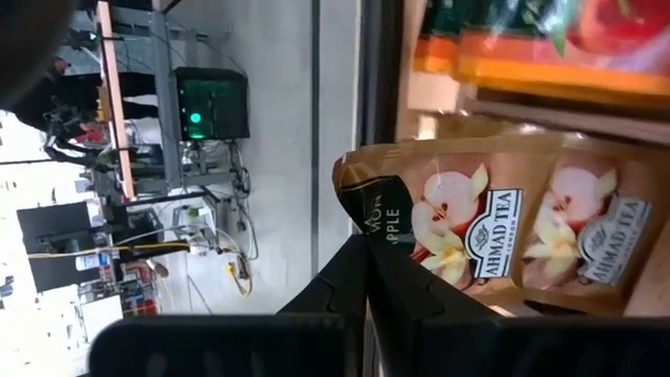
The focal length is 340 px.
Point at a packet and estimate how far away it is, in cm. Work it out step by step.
Location: (438, 194)
Opposite edges: (353, 219), (533, 219)
Span in pixels = 533 - 353 = 180 px
True span: about 5.9 cm
Depth = focal length * true span / span in pixels = 340 * 5.9 / 180 = 11.1 cm
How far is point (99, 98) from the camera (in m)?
2.329
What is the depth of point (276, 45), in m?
1.990
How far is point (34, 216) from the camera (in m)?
2.450
